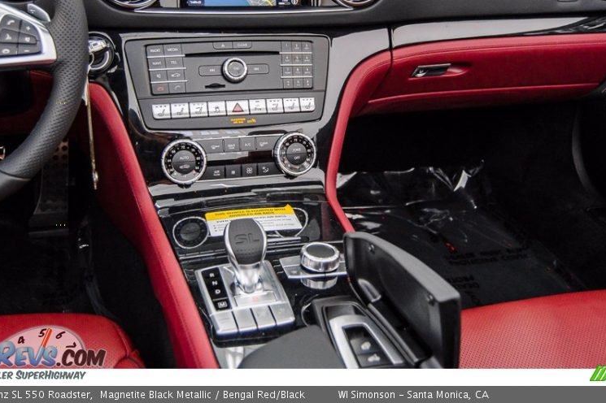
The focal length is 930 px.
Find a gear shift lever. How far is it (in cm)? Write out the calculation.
Location: (246, 252)
Opposite edges: (243, 218), (249, 292)
Size in pixels = sqrt((249 - 243)**2 + (292 - 218)**2) = 74 px
True size ~ 7.6 cm
Depth = focal length * true size / size in pixels = 930 * 7.6 / 74 = 95.5 cm
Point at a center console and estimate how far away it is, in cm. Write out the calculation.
Location: (262, 193)
Opposite edges: (176, 32), (350, 366)
Size in pixels = sqrt((350 - 176)**2 + (366 - 32)**2) = 377 px
True size ~ 44.7 cm
Depth = focal length * true size / size in pixels = 930 * 44.7 / 377 = 110.3 cm
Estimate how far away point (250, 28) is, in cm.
115.9
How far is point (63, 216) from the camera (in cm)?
134.0
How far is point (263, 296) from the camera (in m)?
0.94
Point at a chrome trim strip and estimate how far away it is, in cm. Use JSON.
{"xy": [503, 28], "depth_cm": 128.0}
